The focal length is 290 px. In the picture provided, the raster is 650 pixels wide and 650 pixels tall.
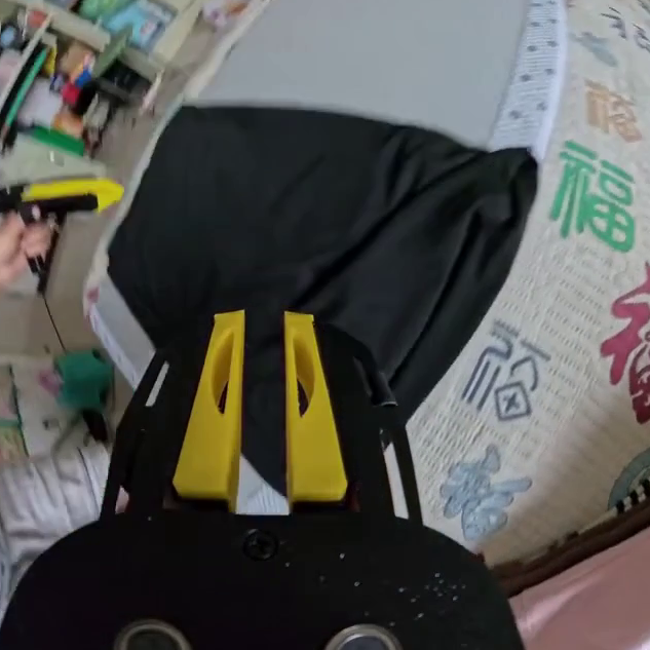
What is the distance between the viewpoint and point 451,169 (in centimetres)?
30.0

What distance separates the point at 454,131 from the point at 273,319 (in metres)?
0.339

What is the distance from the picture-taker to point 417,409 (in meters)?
0.328

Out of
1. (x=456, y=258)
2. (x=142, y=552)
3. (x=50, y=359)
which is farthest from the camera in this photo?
(x=50, y=359)

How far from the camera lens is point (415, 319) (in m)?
0.318

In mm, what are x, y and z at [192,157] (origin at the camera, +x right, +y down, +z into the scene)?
(-235, -316, 449)

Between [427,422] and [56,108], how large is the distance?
3151 mm

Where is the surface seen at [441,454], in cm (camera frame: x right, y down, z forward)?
(14.1, 14.9, 31.3)

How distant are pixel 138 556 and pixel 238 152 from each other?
0.510 meters

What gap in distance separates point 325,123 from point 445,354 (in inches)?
13.64

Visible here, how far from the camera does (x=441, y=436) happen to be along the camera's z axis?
0.315 meters

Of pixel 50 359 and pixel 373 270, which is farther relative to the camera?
pixel 50 359

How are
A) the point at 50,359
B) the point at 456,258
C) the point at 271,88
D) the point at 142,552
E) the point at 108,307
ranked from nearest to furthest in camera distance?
the point at 142,552
the point at 456,258
the point at 271,88
the point at 108,307
the point at 50,359

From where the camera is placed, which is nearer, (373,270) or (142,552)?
(142,552)

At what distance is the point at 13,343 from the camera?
5.110 feet

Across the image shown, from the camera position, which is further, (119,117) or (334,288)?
(119,117)

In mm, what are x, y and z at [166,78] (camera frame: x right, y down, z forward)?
(-1157, -2011, 1586)

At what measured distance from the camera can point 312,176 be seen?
36.5 cm

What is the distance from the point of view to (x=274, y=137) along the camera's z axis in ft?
1.284

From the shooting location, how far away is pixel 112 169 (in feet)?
5.805

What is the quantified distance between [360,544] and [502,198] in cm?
35.4

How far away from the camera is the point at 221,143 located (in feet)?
1.405

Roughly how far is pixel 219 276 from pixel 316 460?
0.395m
